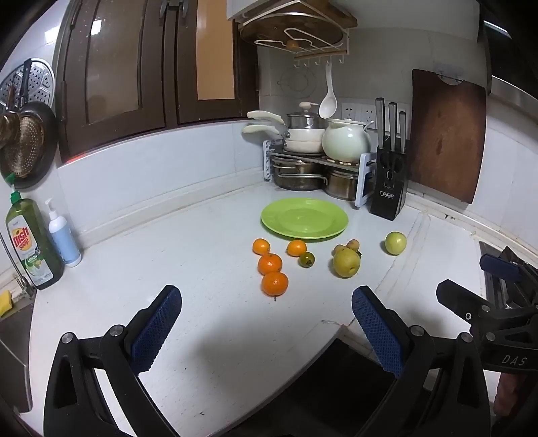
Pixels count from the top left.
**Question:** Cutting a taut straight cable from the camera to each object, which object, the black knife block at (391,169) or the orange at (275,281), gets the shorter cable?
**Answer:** The orange

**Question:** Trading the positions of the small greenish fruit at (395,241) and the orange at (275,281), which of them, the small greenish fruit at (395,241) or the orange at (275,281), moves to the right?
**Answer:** The orange

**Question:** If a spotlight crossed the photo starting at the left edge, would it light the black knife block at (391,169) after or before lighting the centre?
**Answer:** After

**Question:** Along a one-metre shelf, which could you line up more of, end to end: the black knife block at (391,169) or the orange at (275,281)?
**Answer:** The orange

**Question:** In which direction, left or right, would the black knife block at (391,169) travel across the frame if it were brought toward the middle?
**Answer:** Left

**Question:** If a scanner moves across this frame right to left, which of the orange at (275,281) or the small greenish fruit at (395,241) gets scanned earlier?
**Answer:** The small greenish fruit

